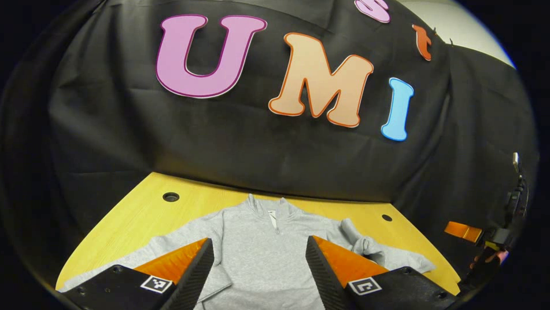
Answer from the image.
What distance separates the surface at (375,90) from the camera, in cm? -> 52.4 centimetres
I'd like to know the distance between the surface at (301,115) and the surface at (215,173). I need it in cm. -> 36.6 centimetres
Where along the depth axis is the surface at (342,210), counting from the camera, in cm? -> 62.6 centimetres
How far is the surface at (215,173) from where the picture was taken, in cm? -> 61.9 centimetres
